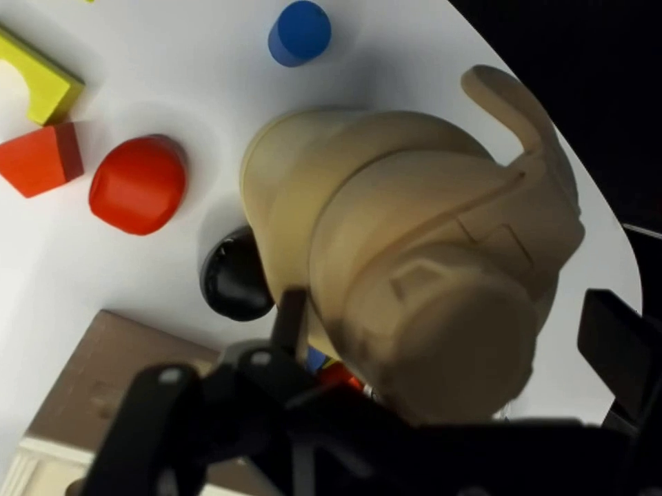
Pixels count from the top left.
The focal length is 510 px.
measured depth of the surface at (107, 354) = 30.0 centimeters
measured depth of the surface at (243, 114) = 33.3 centimeters
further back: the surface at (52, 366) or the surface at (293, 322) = the surface at (52, 366)
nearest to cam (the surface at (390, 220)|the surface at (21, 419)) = the surface at (390, 220)
